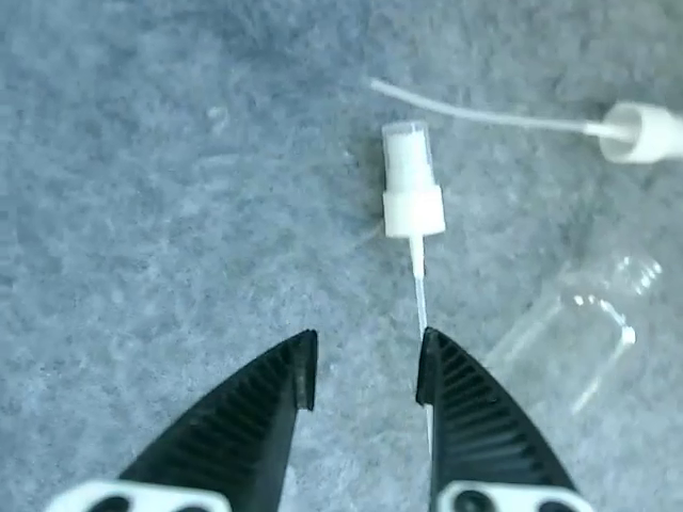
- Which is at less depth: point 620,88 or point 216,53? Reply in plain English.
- Should be point 216,53.
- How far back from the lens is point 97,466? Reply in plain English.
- 190 millimetres or so.
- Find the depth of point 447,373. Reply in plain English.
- Its depth is about 111 millimetres.
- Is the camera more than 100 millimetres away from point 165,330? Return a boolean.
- true
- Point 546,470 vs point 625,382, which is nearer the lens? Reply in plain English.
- Pretty sure it's point 546,470.
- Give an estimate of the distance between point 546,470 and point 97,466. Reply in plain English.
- Roughly 178 millimetres in a straight line.
